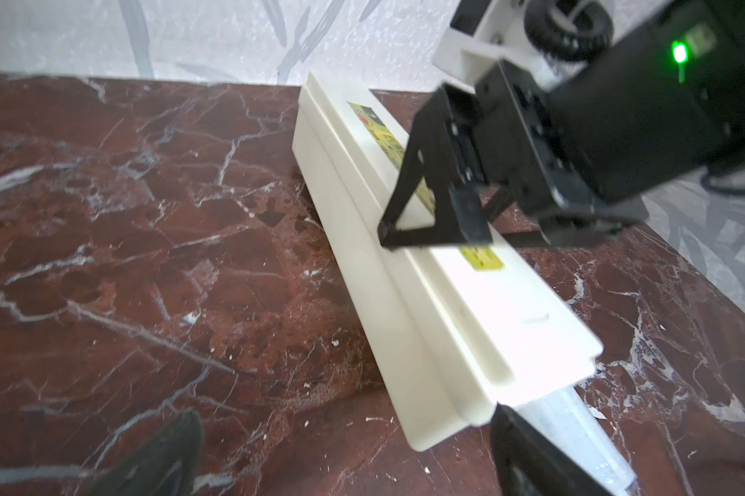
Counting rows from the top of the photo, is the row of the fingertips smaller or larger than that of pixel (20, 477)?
The row number is smaller for the fingertips.
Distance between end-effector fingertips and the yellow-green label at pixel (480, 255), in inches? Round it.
About 5in straight-line.
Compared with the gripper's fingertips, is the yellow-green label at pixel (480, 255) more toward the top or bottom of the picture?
The yellow-green label at pixel (480, 255) is closer to the top edge than the gripper's fingertips.
